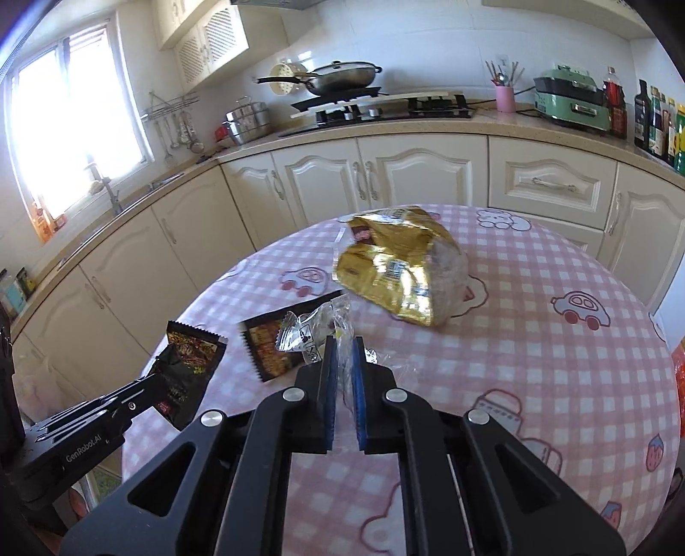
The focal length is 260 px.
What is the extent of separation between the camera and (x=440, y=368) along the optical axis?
0.587ft

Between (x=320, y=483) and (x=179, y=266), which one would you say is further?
(x=179, y=266)

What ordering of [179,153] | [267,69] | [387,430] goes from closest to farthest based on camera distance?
1. [387,430]
2. [267,69]
3. [179,153]

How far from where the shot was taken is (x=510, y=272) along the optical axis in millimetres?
233

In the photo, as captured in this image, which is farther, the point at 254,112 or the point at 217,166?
the point at 254,112

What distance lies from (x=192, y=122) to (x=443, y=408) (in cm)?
205.4

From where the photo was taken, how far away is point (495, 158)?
0.57 meters

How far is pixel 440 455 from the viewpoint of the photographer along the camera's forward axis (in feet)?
0.17

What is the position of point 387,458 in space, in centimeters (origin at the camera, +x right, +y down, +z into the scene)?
(2.9, 11.3, 13.6)

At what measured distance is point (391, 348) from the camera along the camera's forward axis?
20.4 centimetres

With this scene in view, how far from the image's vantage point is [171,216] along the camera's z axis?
1.01 metres

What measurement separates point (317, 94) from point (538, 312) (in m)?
1.12

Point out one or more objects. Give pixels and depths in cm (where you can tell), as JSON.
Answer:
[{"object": "large gold foil bag", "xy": [403, 274], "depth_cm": 22.9}, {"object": "clear plastic wrapper", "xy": [317, 329]}]

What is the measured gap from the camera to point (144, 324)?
3.208 ft

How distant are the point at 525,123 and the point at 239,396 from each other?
85.7 cm

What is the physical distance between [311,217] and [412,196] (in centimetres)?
46.6

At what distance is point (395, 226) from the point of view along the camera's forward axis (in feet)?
0.75

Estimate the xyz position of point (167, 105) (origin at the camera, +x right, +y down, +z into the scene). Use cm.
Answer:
(-117.7, -116.3, 120.2)
